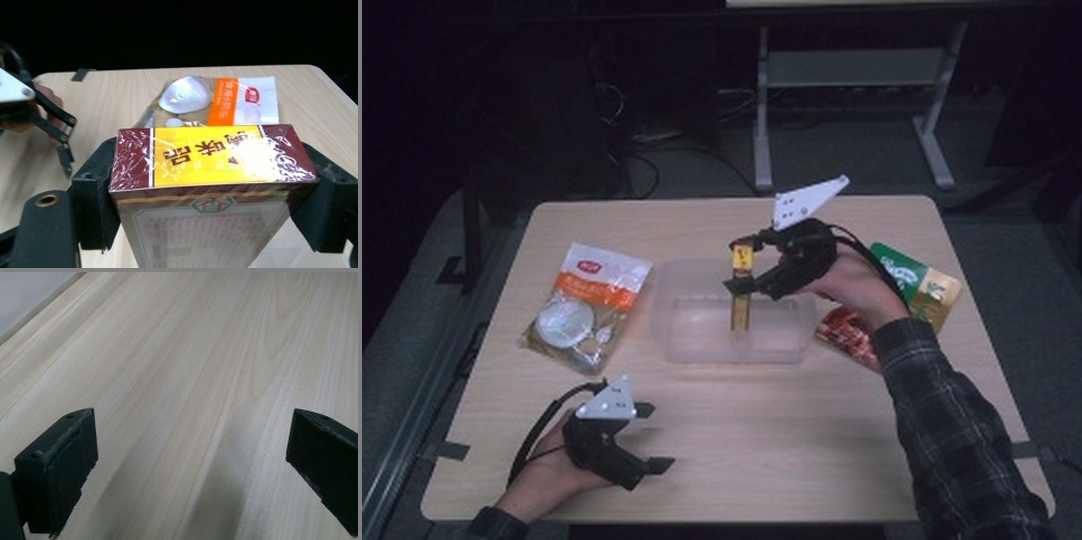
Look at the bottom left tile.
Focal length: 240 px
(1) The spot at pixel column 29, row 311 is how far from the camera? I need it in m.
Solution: 0.154m
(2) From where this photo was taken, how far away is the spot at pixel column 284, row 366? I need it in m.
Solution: 0.168m
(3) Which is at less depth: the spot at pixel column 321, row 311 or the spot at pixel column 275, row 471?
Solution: the spot at pixel column 275, row 471
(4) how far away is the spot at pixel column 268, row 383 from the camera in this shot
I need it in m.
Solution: 0.159m
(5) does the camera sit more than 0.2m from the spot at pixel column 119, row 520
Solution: nope
